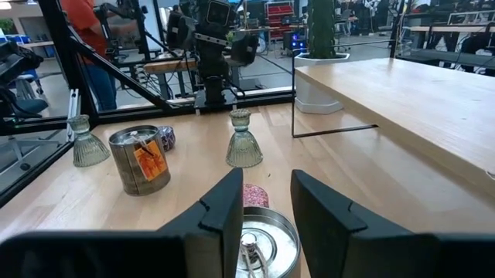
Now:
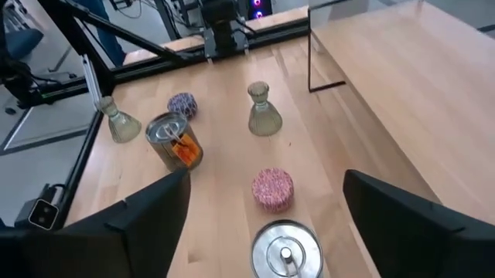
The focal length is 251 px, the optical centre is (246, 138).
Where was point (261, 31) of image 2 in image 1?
[250, 95]
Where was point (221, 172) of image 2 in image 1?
[186, 196]
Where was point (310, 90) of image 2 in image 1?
[294, 136]
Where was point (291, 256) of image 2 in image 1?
[255, 245]
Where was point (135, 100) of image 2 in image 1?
hidden
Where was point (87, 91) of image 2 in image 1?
[65, 127]
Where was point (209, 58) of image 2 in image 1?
[197, 108]
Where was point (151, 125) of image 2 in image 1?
[118, 133]
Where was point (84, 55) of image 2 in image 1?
[76, 89]
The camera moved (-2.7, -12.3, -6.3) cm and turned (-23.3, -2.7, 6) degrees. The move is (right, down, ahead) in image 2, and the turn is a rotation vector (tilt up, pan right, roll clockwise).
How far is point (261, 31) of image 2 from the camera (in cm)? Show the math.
In image 1: (250, 95)
Lens distortion: small
With the camera's turn undone = (250, 95) rotated by (23.3, 2.7, -6) degrees = (252, -26)
Disparity in y = -26 − 31 = -57 px
Pixels from centre = -26 − 138 = -164 px
Depth = (focal length × move down − pixels from centre × move ahead) ÷ disparity = (251 × (-12.3) − (-164) × (-6.3)) ÷ (-57) = (-3087.3 − 1033.2) ÷ (-57) = -4120.5 ÷ (-57) = 72.3 cm
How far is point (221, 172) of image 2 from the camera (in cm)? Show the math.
In image 1: (186, 196)
Lens distortion: small
With the camera's turn undone = (186, 196) rotated by (23.3, 2.7, -6) degrees = (200, 98)
Disparity in y = 98 − 172 = -74 px
Pixels from centre = 98 − 138 = -40 px
Depth = (focal length × move down − pixels from centre × move ahead) ÷ disparity = (251 × (-12.3) − (-40) × (-6.3)) ÷ (-74) = (-3087.3 − 252) ÷ (-74) = -3339.3 ÷ (-74) = 45.1 cm
